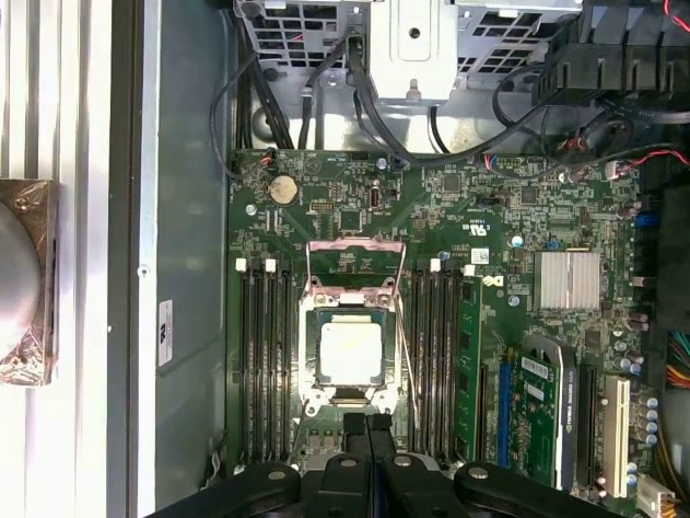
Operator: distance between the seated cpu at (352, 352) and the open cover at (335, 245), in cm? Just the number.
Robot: 7.7
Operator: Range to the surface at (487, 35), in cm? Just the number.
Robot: 27.1
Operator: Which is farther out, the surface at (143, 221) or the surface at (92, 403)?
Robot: surface at (92, 403)
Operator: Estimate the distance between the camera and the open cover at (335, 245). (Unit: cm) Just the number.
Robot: 31.4
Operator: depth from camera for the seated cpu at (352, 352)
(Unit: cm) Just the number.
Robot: 31.0
